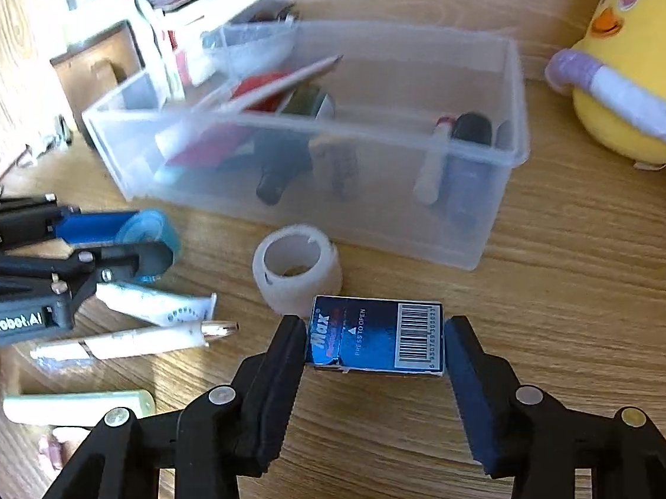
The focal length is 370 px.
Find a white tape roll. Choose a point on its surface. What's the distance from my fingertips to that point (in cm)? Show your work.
Where the fingertips would meet: pixel (375, 337), depth ≈ 12.9 cm
White tape roll: pixel (298, 261), depth ≈ 18.1 cm
Forward = object depth − fingertip depth = 18.1 − 12.9 = 5.2 cm
Right of the fingertips ≈ -3.8 cm
Down from the fingertips ≈ -2.4 cm
Distance = √(forward² + right² + down²) = √(5.2² + (-3.8)² + (-2.4)²) = 6.9 cm
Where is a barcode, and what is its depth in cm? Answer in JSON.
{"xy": [419, 322], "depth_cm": 12.2}
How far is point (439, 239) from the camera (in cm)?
16.9
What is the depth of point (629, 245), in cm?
18.3
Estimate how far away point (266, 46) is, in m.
0.279
